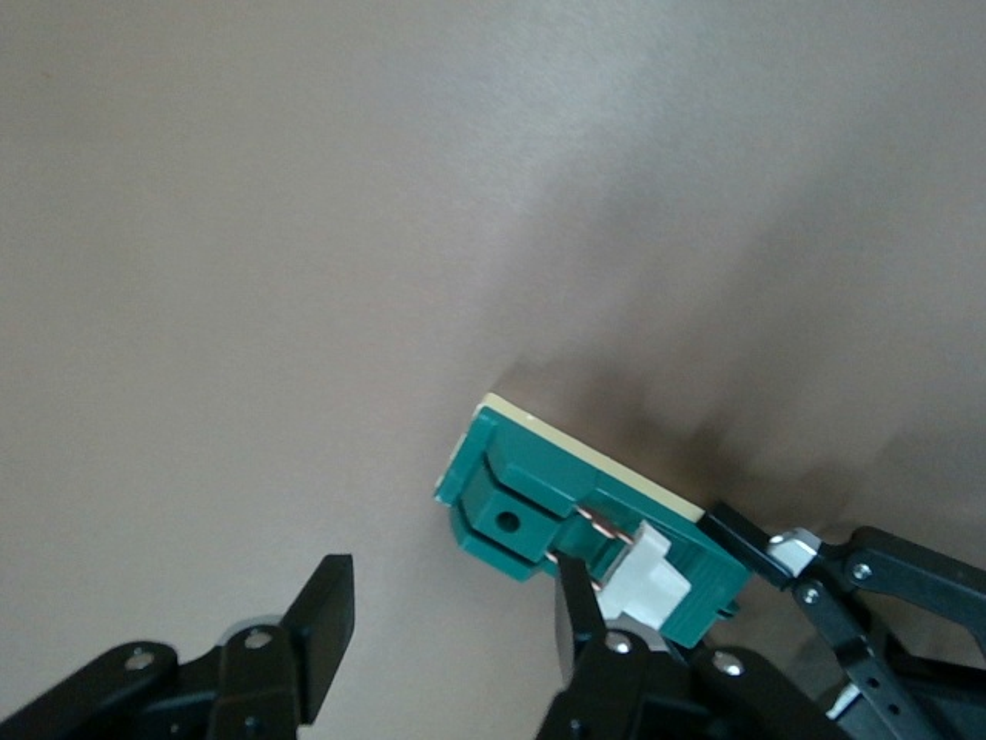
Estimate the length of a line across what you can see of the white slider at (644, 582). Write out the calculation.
Physical size ≈ 2.5 cm
Edge pixels: (618, 565), (676, 603)
Size in pixels = √((676 − 618)² + (603 − 565)²) = 69 px
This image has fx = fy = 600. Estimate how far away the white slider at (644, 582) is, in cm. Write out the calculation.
Depth = focal length × physical size / size in pixels = 600 × 2.5 / 69 = 21.7 cm
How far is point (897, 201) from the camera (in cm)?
19.9
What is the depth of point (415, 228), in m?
0.234
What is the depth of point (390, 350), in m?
0.250
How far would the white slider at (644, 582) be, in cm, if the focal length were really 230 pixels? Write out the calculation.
Depth = focal length × physical size / size in pixels = 230 × 2.5 / 69 = 8.3 cm
